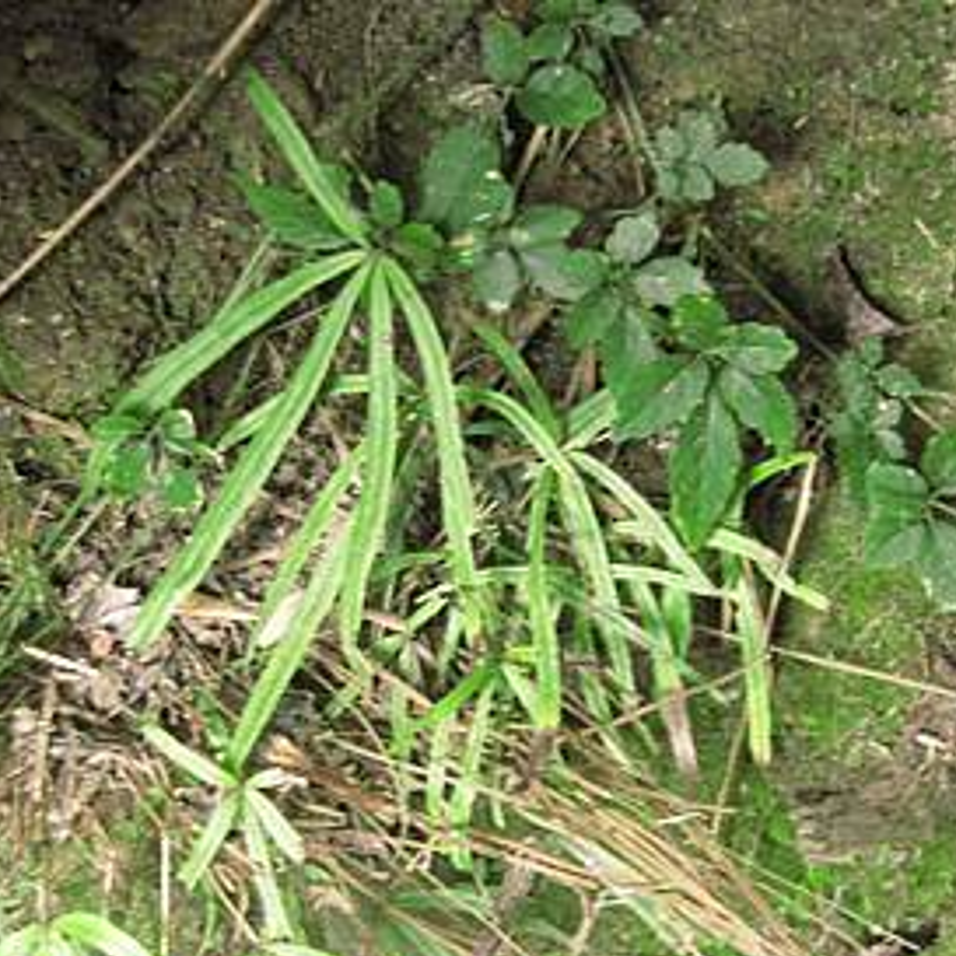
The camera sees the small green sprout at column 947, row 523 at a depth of 677 mm.
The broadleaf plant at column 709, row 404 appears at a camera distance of 653 mm.
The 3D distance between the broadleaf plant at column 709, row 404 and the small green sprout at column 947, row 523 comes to 84 mm.
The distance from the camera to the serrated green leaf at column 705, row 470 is 651 mm.
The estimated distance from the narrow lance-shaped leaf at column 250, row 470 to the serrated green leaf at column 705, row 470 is 128 mm.
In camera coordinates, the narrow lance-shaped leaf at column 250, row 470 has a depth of 657 mm.
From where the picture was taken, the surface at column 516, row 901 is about 716 mm away.
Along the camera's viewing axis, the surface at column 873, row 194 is 703 mm out.
